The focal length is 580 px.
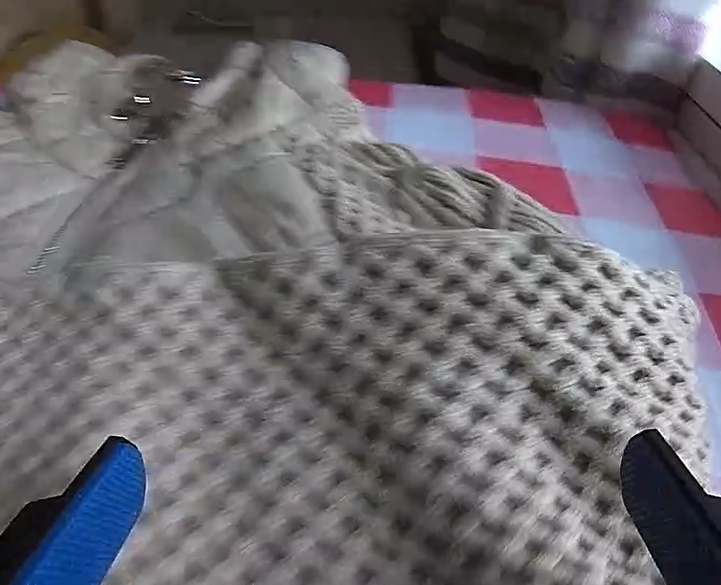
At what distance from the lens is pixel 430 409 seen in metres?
0.170

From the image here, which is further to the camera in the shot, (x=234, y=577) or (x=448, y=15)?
(x=448, y=15)

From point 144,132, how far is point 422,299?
220mm

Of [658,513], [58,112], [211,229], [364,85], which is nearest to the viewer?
[658,513]

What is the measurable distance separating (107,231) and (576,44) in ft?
1.247

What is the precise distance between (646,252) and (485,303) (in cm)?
15.9

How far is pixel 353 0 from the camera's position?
3.168 feet

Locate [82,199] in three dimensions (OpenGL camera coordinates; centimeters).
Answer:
(-14.5, 4.7, -27.2)

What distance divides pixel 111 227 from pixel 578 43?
14.89 inches

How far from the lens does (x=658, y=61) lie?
1.261ft

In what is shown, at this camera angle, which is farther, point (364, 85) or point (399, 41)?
point (399, 41)

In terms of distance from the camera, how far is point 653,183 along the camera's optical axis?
34.1 cm

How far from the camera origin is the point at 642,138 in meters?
0.388

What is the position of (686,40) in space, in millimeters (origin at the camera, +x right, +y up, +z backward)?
(253, 197, -368)

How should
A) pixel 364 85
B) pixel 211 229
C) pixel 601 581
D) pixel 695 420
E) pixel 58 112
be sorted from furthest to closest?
pixel 364 85
pixel 58 112
pixel 211 229
pixel 695 420
pixel 601 581

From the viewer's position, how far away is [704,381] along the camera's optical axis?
8.73 inches

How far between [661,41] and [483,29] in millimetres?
390

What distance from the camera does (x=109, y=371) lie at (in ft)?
0.632

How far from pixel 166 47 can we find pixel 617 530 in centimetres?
92.7

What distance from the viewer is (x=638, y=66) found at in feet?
1.287

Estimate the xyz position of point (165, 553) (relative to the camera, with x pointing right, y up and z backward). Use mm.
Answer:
(-56, -75, -146)

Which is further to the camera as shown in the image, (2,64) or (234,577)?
(2,64)

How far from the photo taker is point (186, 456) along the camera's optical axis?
0.565 feet
